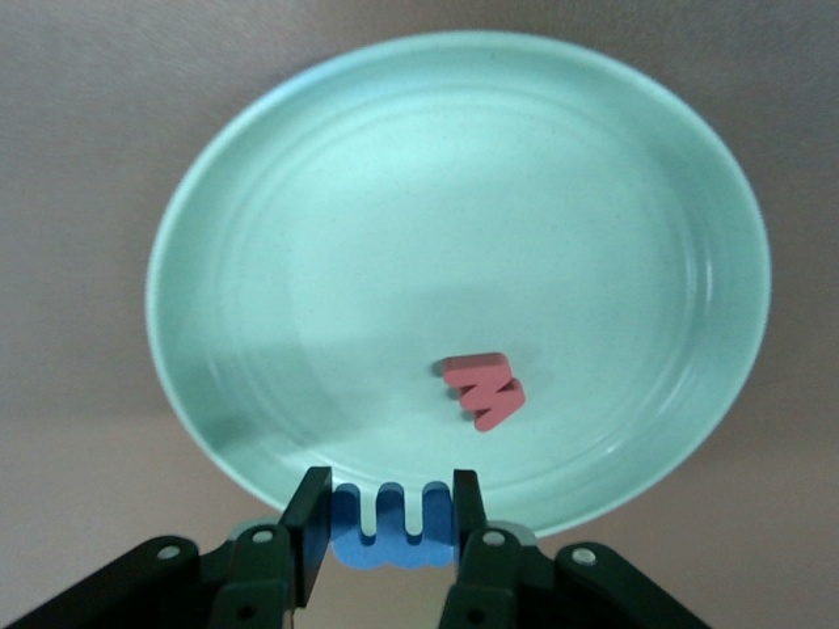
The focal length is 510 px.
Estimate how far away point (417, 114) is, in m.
0.15
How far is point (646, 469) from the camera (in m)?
0.20
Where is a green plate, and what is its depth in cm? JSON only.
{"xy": [433, 195], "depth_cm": 16.3}
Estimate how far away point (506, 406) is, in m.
0.20
